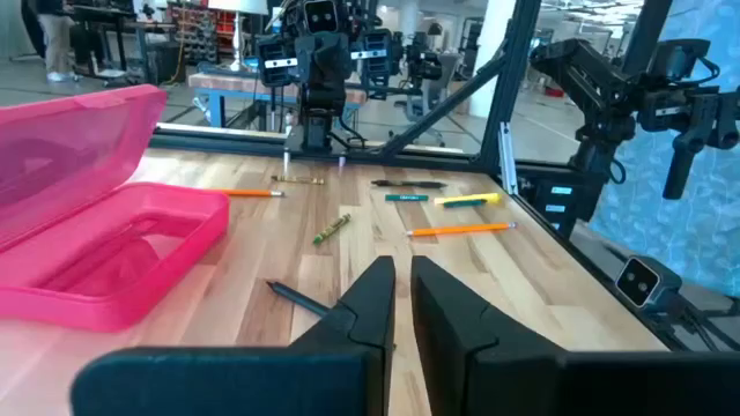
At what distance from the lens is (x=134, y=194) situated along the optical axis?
0.451m

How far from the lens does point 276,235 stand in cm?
47.4

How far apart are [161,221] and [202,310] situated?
177 millimetres

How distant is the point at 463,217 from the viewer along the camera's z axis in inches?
23.06

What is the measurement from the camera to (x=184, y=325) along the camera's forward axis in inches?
12.55

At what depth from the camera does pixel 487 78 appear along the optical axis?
708 mm

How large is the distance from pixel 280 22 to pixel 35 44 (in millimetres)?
5650

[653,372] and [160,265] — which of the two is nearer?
[653,372]

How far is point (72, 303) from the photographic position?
0.272m

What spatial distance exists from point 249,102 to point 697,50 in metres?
1.841

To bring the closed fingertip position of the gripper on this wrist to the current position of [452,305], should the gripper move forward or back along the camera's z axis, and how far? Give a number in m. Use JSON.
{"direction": "back", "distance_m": 0.034}

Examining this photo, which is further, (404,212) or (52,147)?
(404,212)

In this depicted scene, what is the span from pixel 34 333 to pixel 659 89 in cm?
86.1

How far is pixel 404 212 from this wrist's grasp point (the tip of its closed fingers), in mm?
471

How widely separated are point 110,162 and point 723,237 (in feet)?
5.801

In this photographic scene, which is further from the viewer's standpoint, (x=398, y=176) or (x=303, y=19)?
(x=398, y=176)

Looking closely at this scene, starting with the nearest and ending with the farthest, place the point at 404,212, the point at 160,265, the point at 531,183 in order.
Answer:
the point at 160,265, the point at 404,212, the point at 531,183

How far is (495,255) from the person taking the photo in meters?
0.486

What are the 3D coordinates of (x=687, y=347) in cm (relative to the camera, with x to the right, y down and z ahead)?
(30.1, 13.0, 35.4)

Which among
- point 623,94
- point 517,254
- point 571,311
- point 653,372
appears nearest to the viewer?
point 653,372

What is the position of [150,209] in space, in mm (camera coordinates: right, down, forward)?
(-275, -2, 462)

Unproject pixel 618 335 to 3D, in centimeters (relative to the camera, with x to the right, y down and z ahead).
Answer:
(24.5, 12.4, 36.9)

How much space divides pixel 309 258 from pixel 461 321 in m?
0.378

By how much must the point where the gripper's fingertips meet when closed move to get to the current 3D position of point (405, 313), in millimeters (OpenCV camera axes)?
(22, 81, 255)

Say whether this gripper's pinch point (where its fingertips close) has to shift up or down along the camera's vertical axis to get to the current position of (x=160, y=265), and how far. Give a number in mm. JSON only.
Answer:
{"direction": "down", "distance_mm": 28}

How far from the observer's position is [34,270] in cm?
34.1

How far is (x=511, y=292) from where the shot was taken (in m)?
0.417
